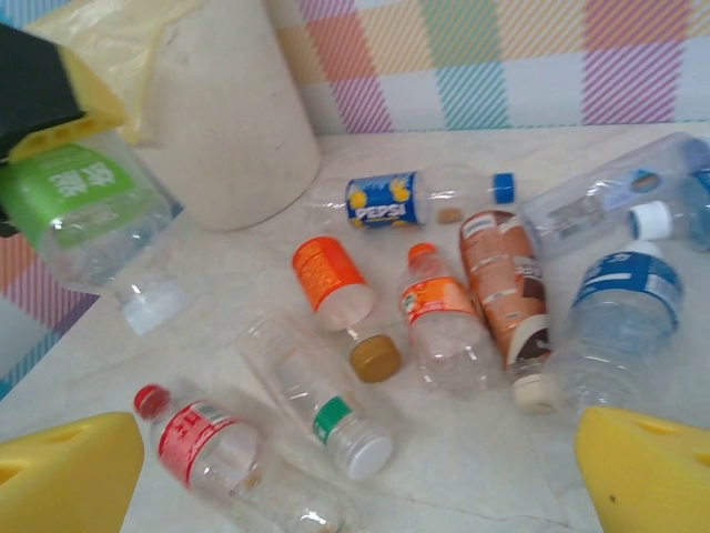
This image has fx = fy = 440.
Between the green-labelled bottle at (83, 204) and the red-labelled bottle at (205, 439), which is nearer the lens?

the green-labelled bottle

1 inch wide hole, the blue Pepsi bottle at (383, 199) pass or not
Return a boolean.

false

How long does the blue Pepsi bottle at (383, 199) measure from end to end?

~8.9 inches

Let me know the depth of the blue Pepsi bottle at (383, 199).

~18.0 inches

Range to the orange-labelled bottle at (327, 272)?

~15.7 inches

How far apart, point to point, are the green-labelled bottle at (83, 204) and the orange-labelled bottle at (327, 272)?

~8.9 inches

